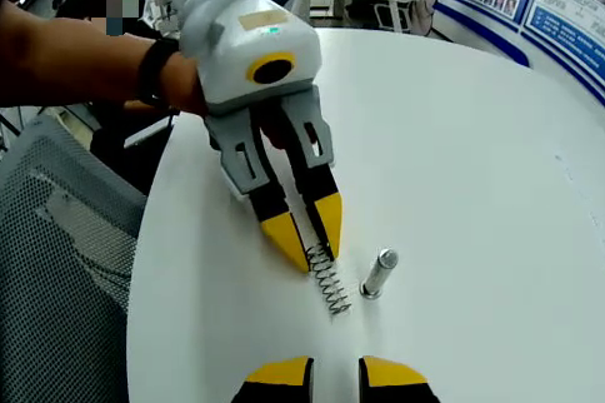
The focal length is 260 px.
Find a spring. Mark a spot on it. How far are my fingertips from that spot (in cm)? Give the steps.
Where the fingertips would meet: pixel (345, 354), depth ≈ 12.5 cm
Spring: pixel (323, 268), depth ≈ 19.8 cm
Forward = object depth - fingertip depth = 19.8 - 12.5 = 7.3 cm
Right of the fingertips ≈ -1.5 cm
Down from the fingertips ≈ -3.5 cm
Total distance = √(forward² + right² + down²) = √(7.3² + (-1.5)² + (-3.5)²) = 8.2 cm
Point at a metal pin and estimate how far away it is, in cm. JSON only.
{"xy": [386, 262], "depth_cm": 14.3}
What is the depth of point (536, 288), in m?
0.201
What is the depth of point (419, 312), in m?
0.187
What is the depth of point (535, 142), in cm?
33.0
